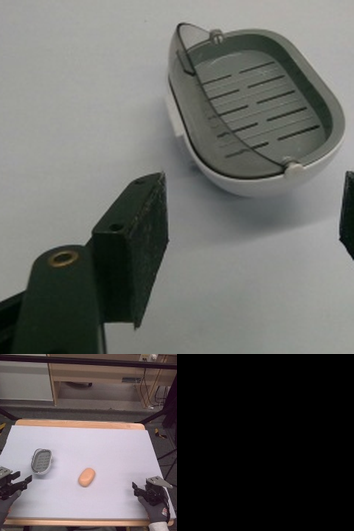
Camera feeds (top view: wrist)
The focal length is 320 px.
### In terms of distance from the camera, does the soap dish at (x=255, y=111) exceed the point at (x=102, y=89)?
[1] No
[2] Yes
[1]

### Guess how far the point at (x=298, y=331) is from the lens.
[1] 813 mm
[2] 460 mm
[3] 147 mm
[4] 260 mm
[3]

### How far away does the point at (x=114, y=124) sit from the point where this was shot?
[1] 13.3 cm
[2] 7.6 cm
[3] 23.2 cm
[3]

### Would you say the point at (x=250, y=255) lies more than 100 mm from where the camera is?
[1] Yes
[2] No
[1]

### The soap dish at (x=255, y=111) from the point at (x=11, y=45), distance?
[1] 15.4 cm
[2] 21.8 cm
[2]

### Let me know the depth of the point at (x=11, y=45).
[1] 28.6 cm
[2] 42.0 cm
[1]

